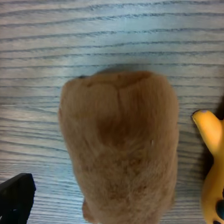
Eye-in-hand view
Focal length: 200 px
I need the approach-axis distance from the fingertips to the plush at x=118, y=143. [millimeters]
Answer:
About 11 millimeters, forward only.
